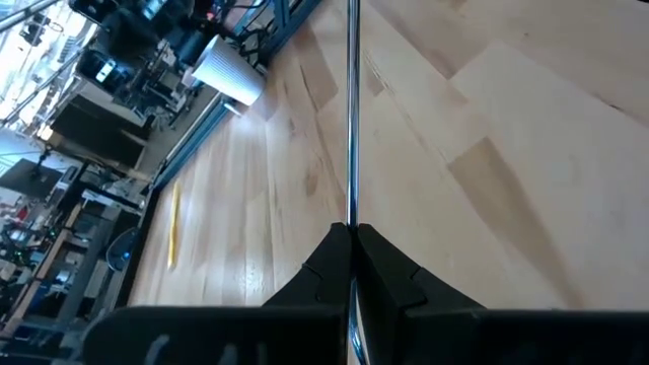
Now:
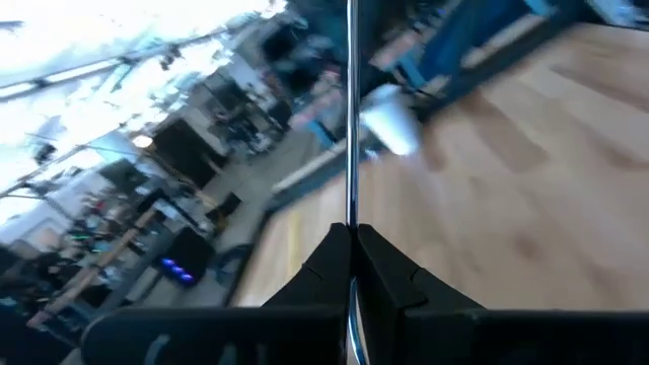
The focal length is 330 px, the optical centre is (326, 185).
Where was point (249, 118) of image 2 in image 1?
[157, 78]
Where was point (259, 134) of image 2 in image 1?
[173, 93]
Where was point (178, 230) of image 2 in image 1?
[116, 216]
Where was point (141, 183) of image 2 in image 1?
[56, 179]
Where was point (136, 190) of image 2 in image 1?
[58, 187]
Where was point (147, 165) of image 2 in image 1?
[58, 159]
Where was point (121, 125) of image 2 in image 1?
[5, 121]
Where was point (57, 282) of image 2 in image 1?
[3, 306]
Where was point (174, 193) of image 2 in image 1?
[100, 180]
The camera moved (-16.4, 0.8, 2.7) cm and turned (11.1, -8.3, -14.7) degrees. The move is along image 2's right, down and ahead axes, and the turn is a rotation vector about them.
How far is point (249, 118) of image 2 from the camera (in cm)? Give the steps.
Match in image 1: (157, 78)
Lens distortion: small
With the camera's turn undone = (157, 78) rotated by (-11.1, 8.3, 14.7) degrees = (241, 119)
Parallax in x = 241 − 249 = -8 px, too small to triangulate
Depth by eye ≈ 507.5 cm
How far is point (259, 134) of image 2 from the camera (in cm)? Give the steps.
Match in image 1: (173, 93)
Lens distortion: small
With the camera's turn undone = (173, 93) rotated by (-11.1, 8.3, 14.7) degrees = (250, 135)
Parallax in x = 250 − 259 = -9 px, too small to triangulate
Depth by eye ≈ 520.8 cm
